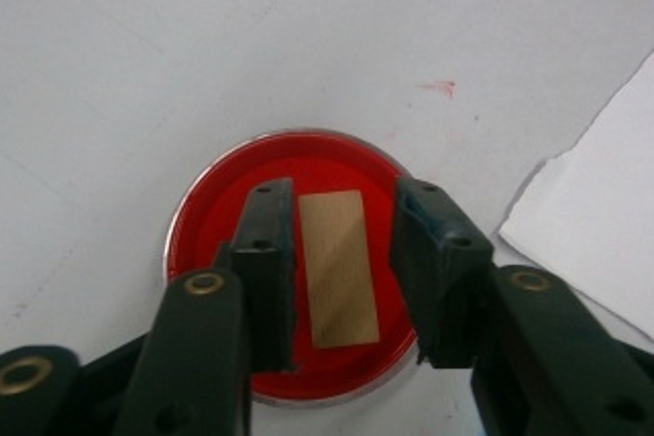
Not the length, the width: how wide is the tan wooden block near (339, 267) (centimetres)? Around 1.3 centimetres across.
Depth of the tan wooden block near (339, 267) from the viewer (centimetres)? It's about 9.2 centimetres away.
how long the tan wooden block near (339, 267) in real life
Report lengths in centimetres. Around 3.3 centimetres, longest side.
